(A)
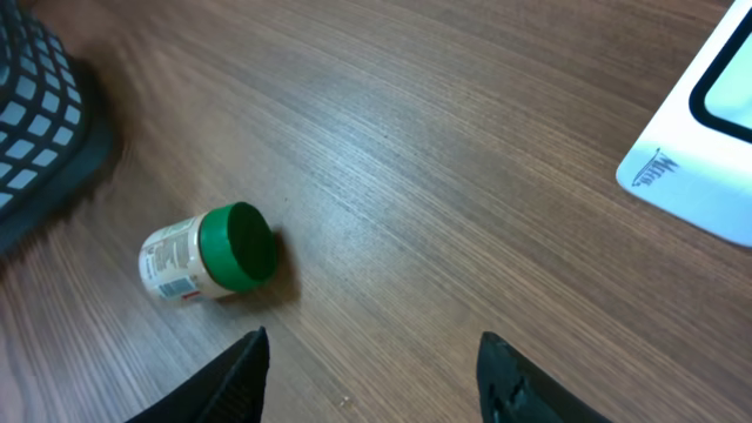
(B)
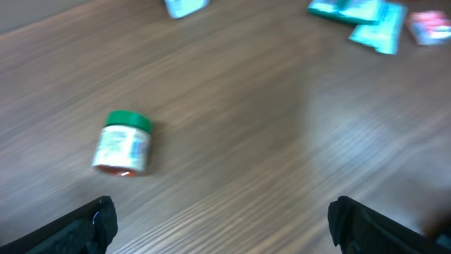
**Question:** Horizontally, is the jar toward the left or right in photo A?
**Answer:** left

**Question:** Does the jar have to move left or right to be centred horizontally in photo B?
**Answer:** right

